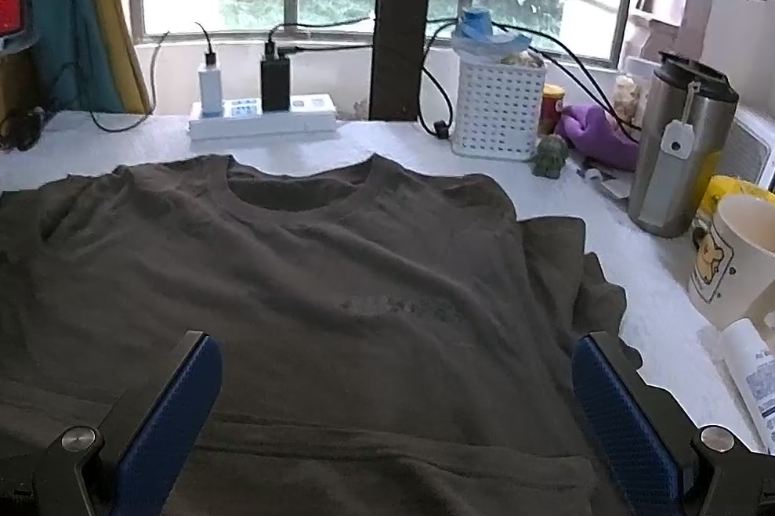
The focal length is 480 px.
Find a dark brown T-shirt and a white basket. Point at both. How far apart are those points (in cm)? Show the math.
Dark brown T-shirt: at (394, 503), depth ≈ 20.4 cm
White basket: at (499, 96), depth ≈ 51.2 cm
Offset in the image plane ≈ 28.9 cm
Depth offset = 51.2 − 20.4 = 30.8 cm
Straight-line distance = √(offset in the image plane² + depth offset²) = √(28.9² + 30.8²) = 42.2 cm
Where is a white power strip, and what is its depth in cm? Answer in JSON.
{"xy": [312, 114], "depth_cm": 58.9}
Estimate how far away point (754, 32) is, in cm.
175.9
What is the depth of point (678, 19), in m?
1.806
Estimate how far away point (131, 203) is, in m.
0.414
